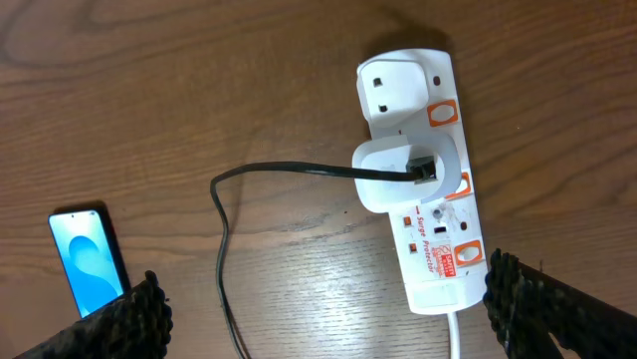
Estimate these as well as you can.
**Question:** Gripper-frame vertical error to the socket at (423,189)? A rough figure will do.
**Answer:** You'd move 0.02 m down.

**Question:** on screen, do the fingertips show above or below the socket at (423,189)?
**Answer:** In the 2D image, the fingertips are below the socket at (423,189).

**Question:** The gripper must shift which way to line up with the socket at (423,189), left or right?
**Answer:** I'd say right.

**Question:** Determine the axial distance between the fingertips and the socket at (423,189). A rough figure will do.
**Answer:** Still 0.11 m.

